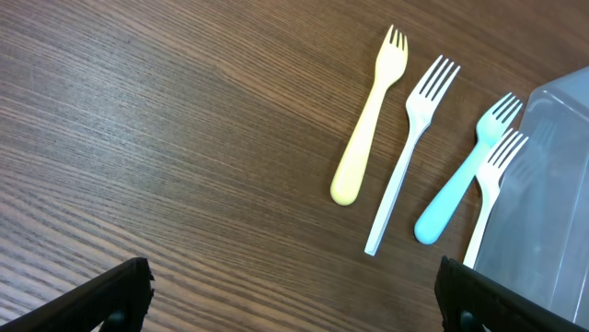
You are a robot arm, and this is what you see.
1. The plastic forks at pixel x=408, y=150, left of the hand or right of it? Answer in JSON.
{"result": "right"}
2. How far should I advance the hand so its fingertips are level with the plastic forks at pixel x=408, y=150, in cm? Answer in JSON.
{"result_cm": 16}
